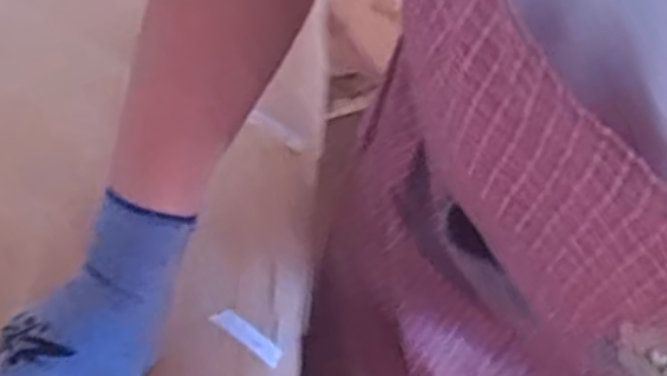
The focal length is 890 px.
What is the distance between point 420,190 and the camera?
59.3cm

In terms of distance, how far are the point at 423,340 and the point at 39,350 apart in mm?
275

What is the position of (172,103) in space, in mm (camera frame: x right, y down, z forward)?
(-82, -43, 450)

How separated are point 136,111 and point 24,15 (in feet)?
0.87

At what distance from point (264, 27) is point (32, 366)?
209 mm

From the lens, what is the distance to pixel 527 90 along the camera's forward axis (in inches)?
9.73

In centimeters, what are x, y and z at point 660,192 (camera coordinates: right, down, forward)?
(7.9, 0.1, 21.7)

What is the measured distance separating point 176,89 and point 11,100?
0.770ft

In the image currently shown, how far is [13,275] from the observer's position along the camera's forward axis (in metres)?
0.54

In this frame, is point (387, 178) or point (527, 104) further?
point (387, 178)

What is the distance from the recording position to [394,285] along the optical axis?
623mm

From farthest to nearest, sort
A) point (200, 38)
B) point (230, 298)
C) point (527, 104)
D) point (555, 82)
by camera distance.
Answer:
1. point (230, 298)
2. point (200, 38)
3. point (527, 104)
4. point (555, 82)

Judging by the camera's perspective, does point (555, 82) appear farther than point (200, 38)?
No

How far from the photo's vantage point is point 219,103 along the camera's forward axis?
1.514ft

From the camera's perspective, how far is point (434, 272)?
615 millimetres

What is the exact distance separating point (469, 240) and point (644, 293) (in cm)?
19.7

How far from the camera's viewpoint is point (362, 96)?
1568 millimetres

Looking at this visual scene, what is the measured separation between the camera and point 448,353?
62.5cm

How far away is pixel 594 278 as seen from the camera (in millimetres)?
276

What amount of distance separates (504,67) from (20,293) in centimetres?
38.4

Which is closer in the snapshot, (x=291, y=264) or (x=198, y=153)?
(x=198, y=153)

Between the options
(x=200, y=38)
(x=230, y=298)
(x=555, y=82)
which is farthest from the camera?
(x=230, y=298)

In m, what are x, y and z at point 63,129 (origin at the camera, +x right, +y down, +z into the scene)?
(-0.187, -0.040, 0.606)
